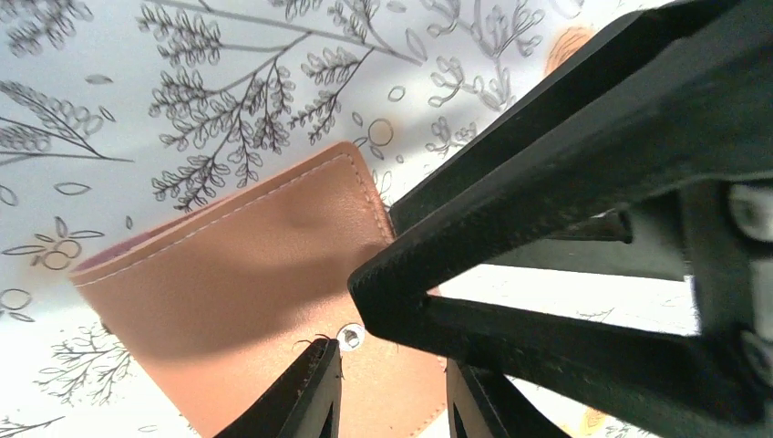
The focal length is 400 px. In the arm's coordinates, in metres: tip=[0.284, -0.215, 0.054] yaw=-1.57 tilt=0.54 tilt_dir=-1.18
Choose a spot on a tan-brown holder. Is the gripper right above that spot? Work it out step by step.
Tan-brown holder: pixel (218, 289)
Spot straight below the gripper: (328, 290)
Gap right in the image ≈ -0.036 m
Gap up in the image ≈ 0.016 m
Image right, in the arm's axes = (cos(yaw), sin(yaw)) = (cos(-1.57), sin(-1.57)) = (0.001, -1.000)
Image up, in the arm's axes = (-sin(yaw), cos(yaw)) = (1.000, 0.001)
Move = gap right × image right + gap up × image up = -0.036 × (0.001, -1.000) + 0.016 × (1.000, 0.001) = (0.016, 0.036) m
New position = tip + move = (0.284, -0.215) + (0.016, 0.036) = (0.300, -0.179) m
Distance to move = √(0.016² + 0.036²) = 0.039 m
Lined up (within 0.02 m)? 0.039 ≥ 0.02, so no
